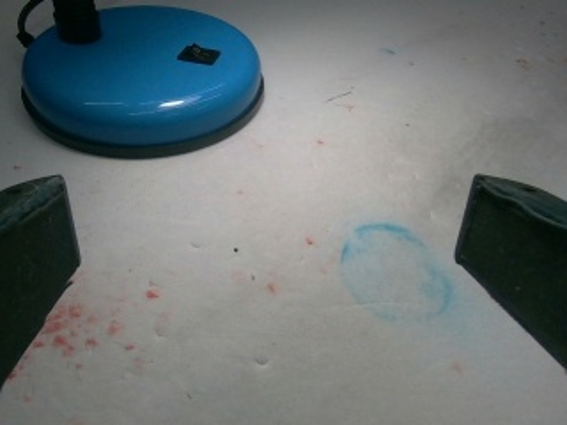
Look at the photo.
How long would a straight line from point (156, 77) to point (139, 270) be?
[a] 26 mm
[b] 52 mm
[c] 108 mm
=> [c]
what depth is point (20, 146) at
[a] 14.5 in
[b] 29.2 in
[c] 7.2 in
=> [c]
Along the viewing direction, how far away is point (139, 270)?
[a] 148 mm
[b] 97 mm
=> [a]
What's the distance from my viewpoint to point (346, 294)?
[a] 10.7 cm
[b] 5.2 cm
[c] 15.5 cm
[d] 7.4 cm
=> [c]
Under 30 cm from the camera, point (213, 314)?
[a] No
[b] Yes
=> [b]
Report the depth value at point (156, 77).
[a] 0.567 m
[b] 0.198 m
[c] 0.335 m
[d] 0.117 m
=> [b]
